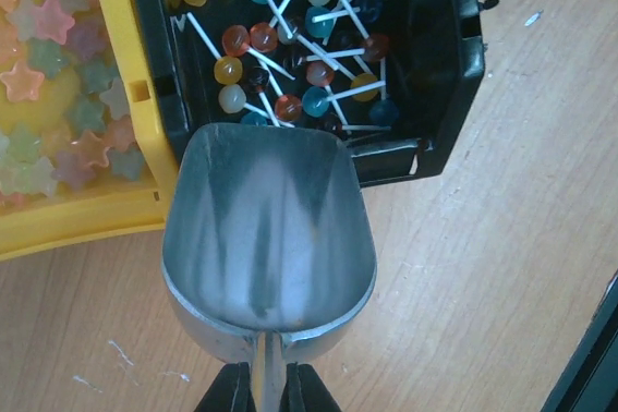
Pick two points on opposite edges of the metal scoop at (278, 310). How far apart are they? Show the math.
Actual size ≈ 4.1 cm
Endpoints: (173, 303), (354, 315)
Size in the image = √((354 − 173)² + (315 − 303)²) = 181 px
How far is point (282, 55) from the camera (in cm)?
21.8
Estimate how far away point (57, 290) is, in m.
0.247
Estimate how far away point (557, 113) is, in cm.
23.3
